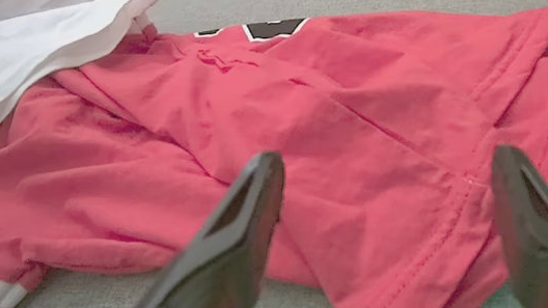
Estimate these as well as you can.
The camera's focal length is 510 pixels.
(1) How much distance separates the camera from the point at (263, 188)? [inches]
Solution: 3.8
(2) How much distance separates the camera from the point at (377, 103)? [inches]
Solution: 7.3
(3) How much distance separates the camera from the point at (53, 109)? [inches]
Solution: 10.4
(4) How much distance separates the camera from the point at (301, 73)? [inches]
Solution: 8.5
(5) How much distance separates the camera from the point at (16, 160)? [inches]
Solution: 10.2
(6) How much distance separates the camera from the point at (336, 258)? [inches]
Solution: 6.5
